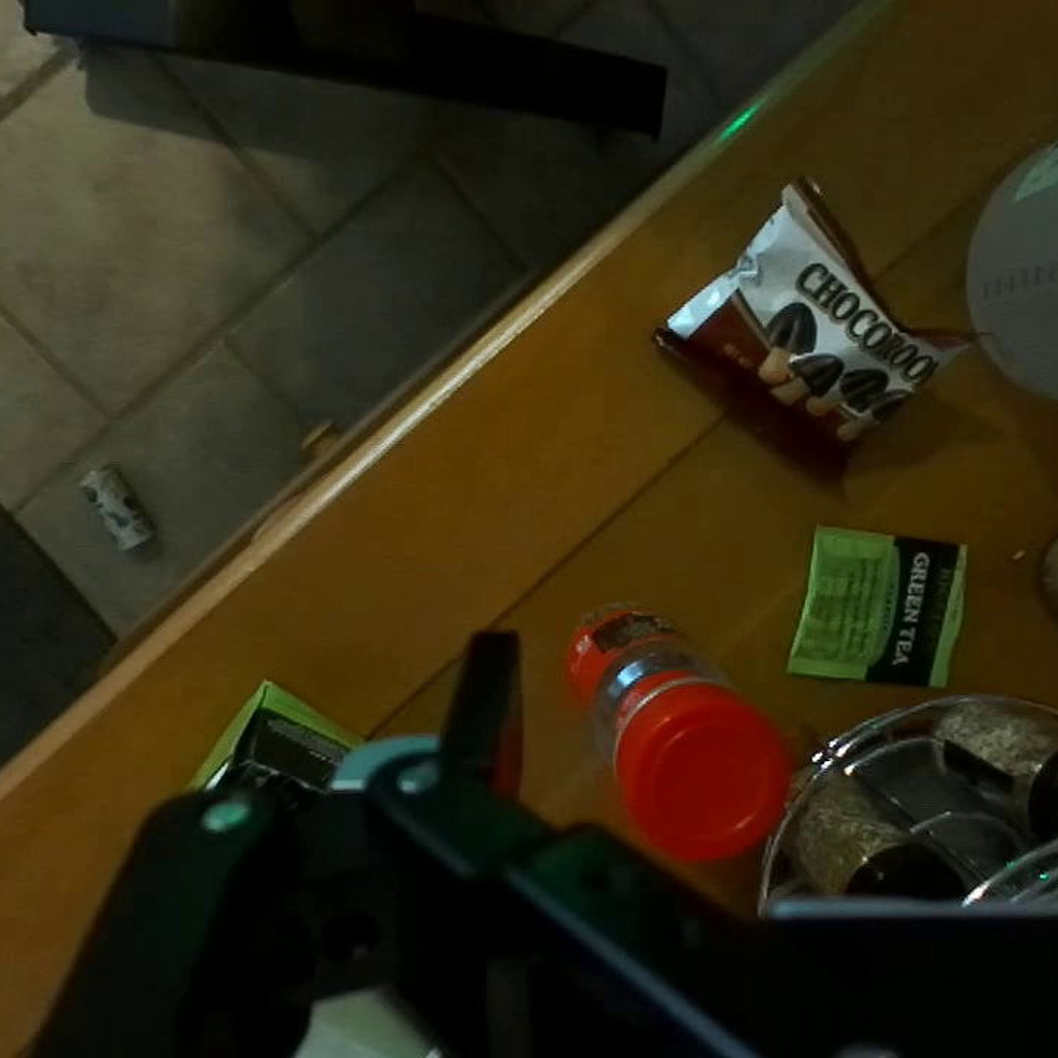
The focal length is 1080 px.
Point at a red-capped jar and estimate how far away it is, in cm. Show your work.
Position in the image: (692, 747)
Opposite edges: (619, 783), (724, 678)
Size in the image = sqrt((724 - 619)**2 + (783 - 678)**2) = 148 px
Physical size ~ 4.9 cm
Depth = focal length * physical size / size in the image = 1080 * 4.9 / 148 = 35.8 cm
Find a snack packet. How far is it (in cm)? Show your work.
Position in the image: (789, 340)
Opposite edges: (735, 266), (890, 414)
Size in the image = sqrt((890 - 735)**2 + (414 - 266)**2) = 214 px
Physical size ~ 8.7 cm
Depth = focal length * physical size / size in the image = 1080 * 8.7 / 214 = 43.9 cm
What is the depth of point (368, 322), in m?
1.281
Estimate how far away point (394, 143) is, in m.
1.252
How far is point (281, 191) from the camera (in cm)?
124.0
